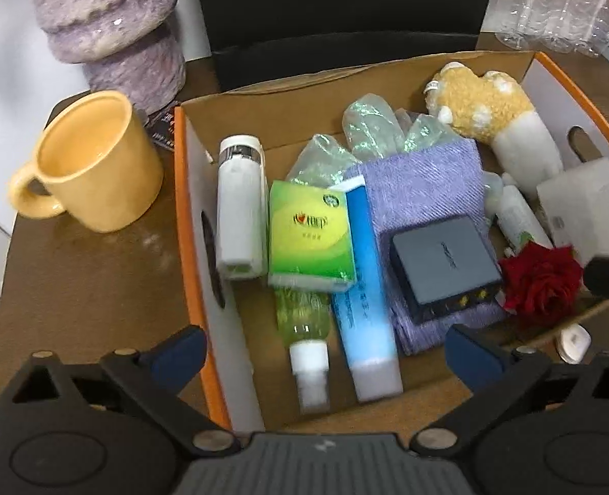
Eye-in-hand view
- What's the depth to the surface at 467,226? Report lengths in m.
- Around 0.231 m
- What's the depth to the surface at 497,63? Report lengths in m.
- Around 0.279 m
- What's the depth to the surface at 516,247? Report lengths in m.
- Around 0.241 m
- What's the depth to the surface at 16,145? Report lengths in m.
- Around 0.458 m
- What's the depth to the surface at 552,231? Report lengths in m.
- Around 0.226 m
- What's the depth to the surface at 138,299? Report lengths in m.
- Around 0.267 m
